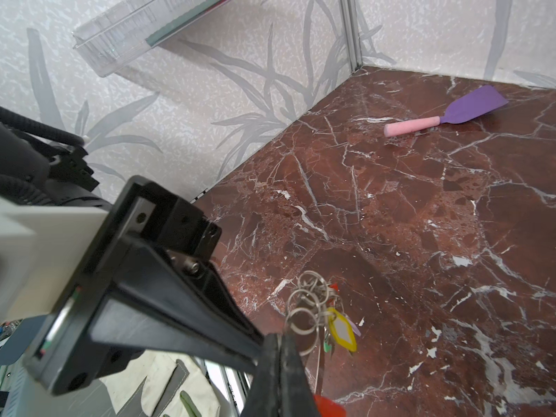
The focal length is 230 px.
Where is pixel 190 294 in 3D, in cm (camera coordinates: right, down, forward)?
(-4.1, 3.8, 11.0)

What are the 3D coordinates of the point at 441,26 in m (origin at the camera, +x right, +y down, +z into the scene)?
(0.377, -0.393, 0.549)

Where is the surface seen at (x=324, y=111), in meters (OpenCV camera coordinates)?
(0.135, -0.267, 0.693)

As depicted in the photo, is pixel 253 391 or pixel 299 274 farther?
pixel 299 274

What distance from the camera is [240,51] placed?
2.111 feet

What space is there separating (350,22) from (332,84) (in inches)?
6.49

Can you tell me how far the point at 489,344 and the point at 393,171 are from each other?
0.953 feet

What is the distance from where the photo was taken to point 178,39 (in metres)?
0.57

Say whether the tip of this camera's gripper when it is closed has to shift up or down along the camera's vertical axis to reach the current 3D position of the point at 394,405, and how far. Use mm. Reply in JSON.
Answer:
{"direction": "down", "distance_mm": 159}

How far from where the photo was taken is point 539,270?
0.944 feet

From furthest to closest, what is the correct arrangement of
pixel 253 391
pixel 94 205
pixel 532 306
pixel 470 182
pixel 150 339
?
pixel 470 182, pixel 532 306, pixel 94 205, pixel 150 339, pixel 253 391

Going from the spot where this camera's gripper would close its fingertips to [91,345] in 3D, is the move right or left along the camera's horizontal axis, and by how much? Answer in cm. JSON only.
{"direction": "left", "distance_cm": 8.7}

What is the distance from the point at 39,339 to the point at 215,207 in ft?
1.71

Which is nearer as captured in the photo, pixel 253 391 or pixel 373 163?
pixel 253 391

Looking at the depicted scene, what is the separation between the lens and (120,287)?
0.11 m

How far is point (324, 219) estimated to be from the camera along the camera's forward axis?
1.515 ft

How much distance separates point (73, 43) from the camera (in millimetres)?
490

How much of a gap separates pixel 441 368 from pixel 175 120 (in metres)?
0.72

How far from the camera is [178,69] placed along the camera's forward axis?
0.60m

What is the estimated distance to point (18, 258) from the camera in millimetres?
69

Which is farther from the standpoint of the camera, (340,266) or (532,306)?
(340,266)

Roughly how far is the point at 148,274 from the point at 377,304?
0.32m

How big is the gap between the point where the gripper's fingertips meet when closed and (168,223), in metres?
0.09

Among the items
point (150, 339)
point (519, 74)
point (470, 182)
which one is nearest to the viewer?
point (150, 339)

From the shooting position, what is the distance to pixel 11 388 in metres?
0.52

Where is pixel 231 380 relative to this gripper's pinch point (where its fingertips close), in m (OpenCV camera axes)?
(-0.068, 0.190, 0.256)

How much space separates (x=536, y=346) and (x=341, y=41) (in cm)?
82.3
